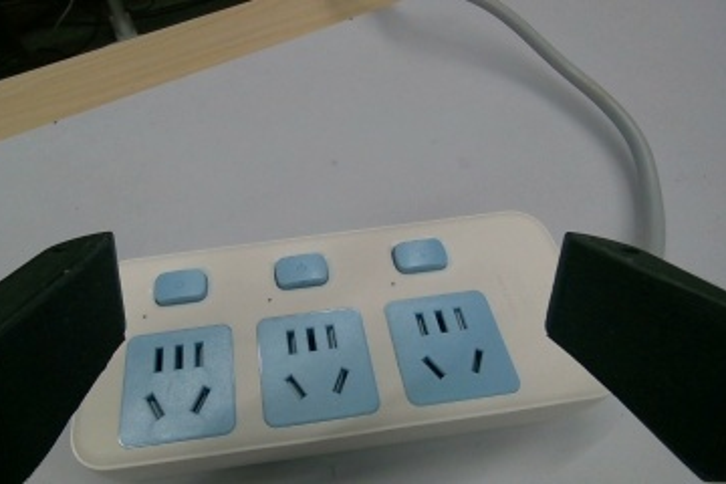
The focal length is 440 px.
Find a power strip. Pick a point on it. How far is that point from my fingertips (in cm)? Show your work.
Where the fingertips would meet: at (341, 250), depth ≈ 11.2 cm
Power strip: at (353, 339), depth ≈ 13.8 cm
Ahead = object depth − fingertip depth = 13.8 − 11.2 = 2.6 cm
Right of the fingertips ≈ 0.6 cm
Down from the fingertips ≈ 2.9 cm
Straight-line distance = √(ahead² + right² + down²) = √(2.6² + 0.6² + 2.9²) = 3.9 cm
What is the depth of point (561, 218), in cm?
19.6
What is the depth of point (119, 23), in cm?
140.5
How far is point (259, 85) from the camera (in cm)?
26.0
